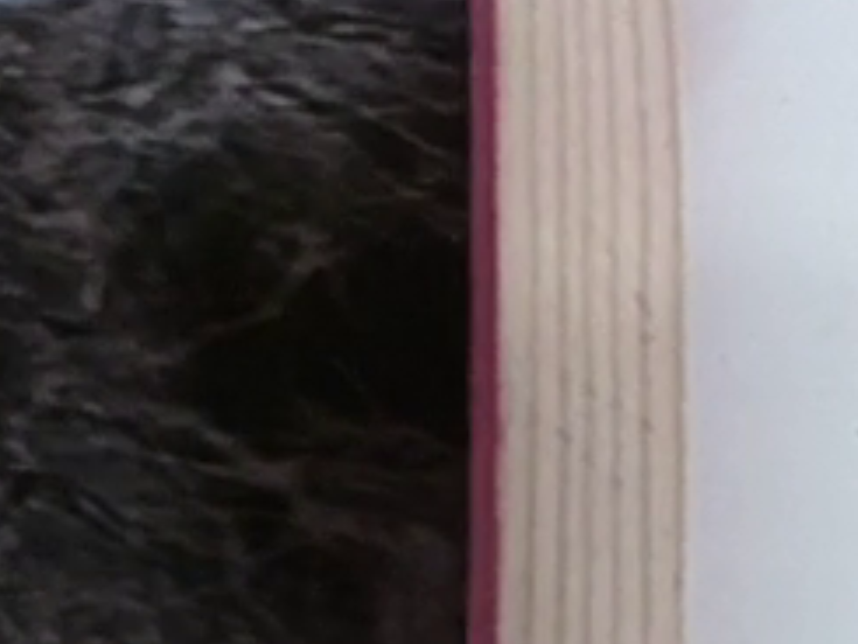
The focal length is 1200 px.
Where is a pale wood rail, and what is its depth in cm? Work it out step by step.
Pixel: (572, 383)
Endpoints: (474, 346), (681, 347)
Size in the image = sqrt((681 - 474)^2 + (347 - 346)^2) = 207 px
Real size: about 1.8 cm
Depth = focal length * real size / size in the image = 1200 * 1.8 / 207 = 10.4 cm
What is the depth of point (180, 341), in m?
0.11
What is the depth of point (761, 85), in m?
0.11
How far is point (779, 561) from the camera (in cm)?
10.8
